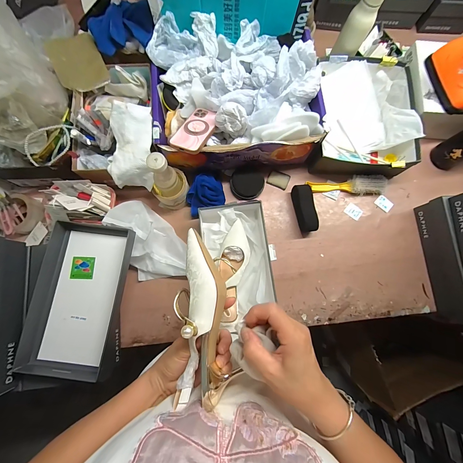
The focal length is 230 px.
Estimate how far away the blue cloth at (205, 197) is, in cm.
61.9
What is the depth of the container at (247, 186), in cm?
63.9
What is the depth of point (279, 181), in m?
0.653
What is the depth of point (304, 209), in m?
0.597
